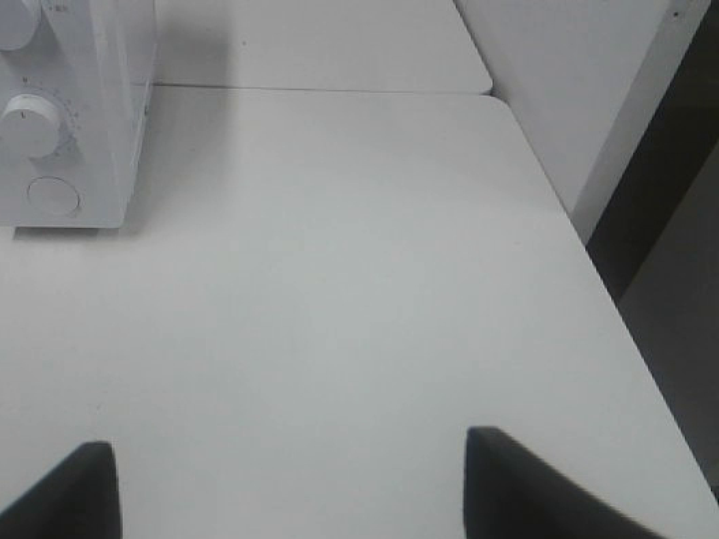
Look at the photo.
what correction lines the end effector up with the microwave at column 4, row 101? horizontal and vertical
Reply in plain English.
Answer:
In the plane at right angles to the fingers, the tool must move to align with the microwave at column 4, row 101 by 167 millimetres left and 36 millimetres up.
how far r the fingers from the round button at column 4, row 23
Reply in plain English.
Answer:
Right now, the round button at column 4, row 23 is 358 millimetres from the gripper tips.
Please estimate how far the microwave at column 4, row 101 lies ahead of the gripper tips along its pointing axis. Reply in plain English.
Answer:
In the pointing direction, the distance still to close between the jaws and the microwave at column 4, row 101 is 351 millimetres.
